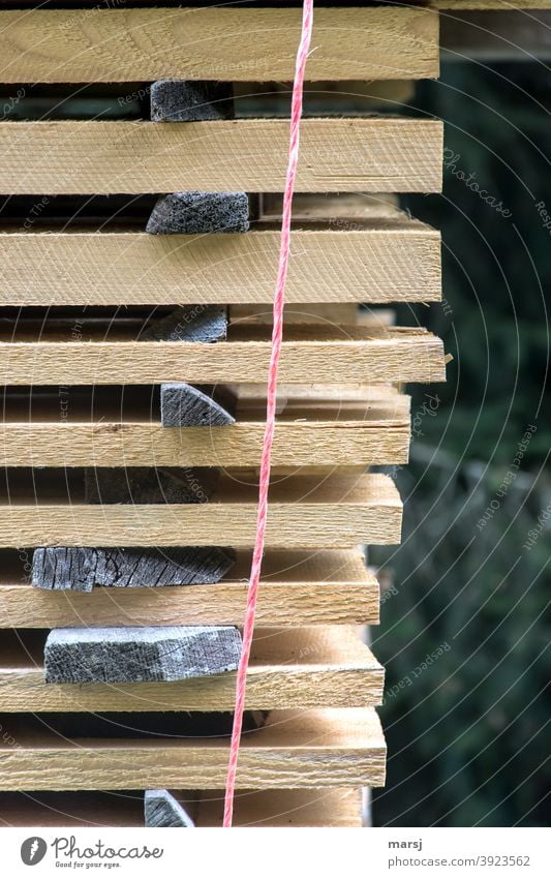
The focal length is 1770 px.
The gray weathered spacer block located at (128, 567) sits 969 mm from the camera.
